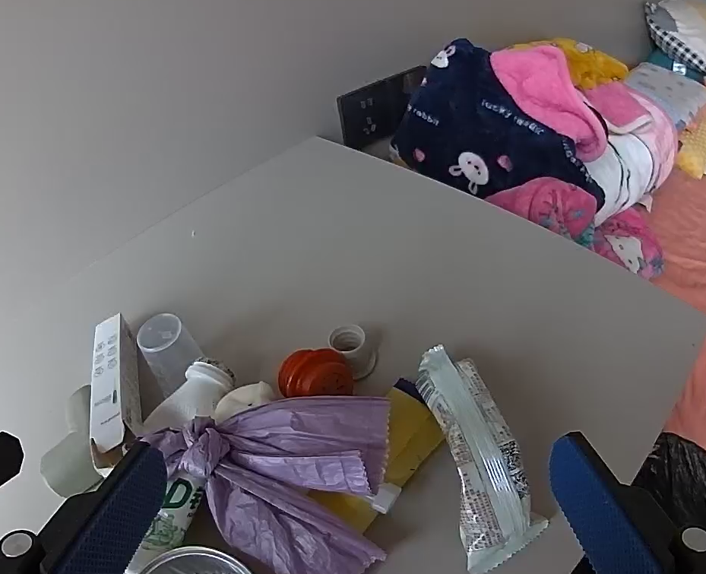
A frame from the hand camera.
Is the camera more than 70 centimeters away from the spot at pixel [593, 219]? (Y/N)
N
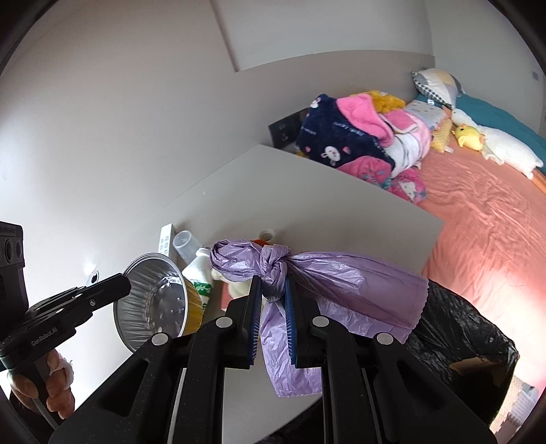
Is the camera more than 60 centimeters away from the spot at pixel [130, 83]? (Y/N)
N
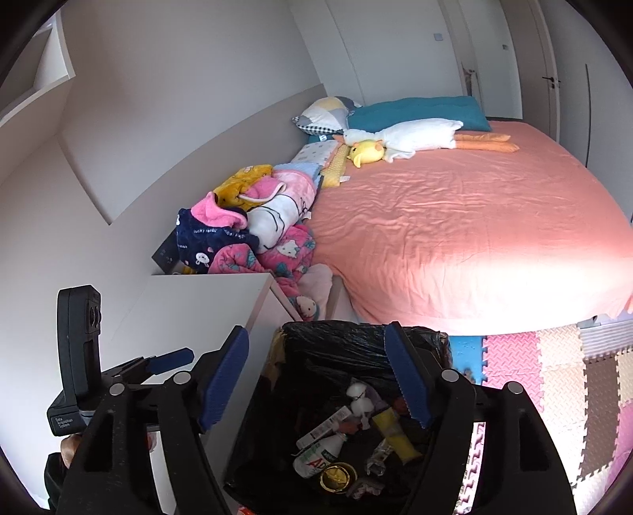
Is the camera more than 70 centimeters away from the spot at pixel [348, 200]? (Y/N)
Y
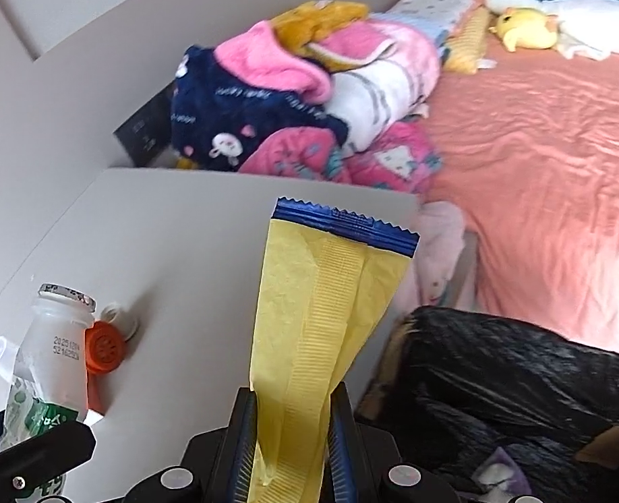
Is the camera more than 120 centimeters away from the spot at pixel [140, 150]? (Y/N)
N
